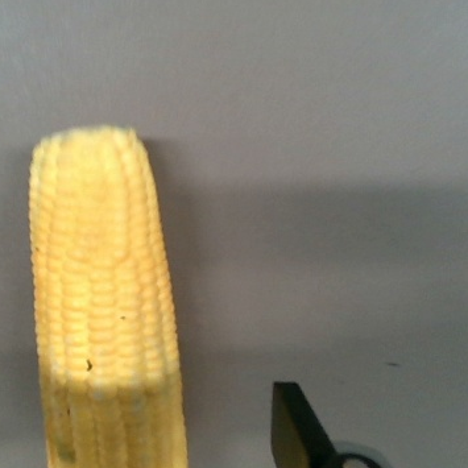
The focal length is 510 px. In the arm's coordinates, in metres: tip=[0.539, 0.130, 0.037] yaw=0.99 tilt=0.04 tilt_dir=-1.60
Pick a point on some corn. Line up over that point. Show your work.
Corn: at (102, 288)
Going straight down, the gripper lands at: (126, 393)
Error right in the picture: about -0.006 m
Error up in the picture: about 0.037 m
Picture right, in the arm's axes = (cos(yaw), sin(yaw)) = (cos(0.99), sin(0.99)) = (0.549, 0.836)
Picture up, in the arm's axes = (-sin(yaw), cos(yaw)) = (-0.836, 0.549)
Move = error right * picture right + error up * picture up = -0.006 * (0.549, 0.836) + 0.037 * (-0.836, 0.549) = (-0.034, 0.015) m
New position = tip + move = (0.539, 0.130) + (-0.034, 0.015) = (0.505, 0.145) m
Length of the move = sqrt((-0.034)^2 + 0.015^2) = 0.037 m
Lined up before moving (within 0.02 m)? 0.037 >= 0.02, so no
